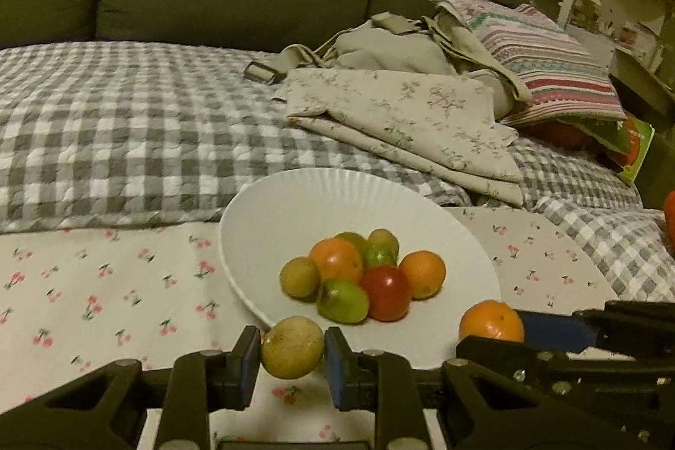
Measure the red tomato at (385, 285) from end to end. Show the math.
Actual size ≈ 3.9 cm
Opposite edges: (380, 266), (395, 320)
Apparent size = √((395 − 380)² + (320 − 266)²) = 56 px
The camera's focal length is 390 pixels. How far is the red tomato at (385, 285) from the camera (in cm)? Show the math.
Depth = focal length × actual size ÷ apparent size = 390 × 3.9 ÷ 56 = 27.2 cm
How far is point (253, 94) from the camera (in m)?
0.440
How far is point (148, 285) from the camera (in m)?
0.258
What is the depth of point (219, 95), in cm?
41.2
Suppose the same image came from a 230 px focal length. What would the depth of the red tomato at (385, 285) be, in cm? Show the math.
Depth = focal length × actual size ÷ apparent size = 230 × 3.9 ÷ 56 = 16.0 cm
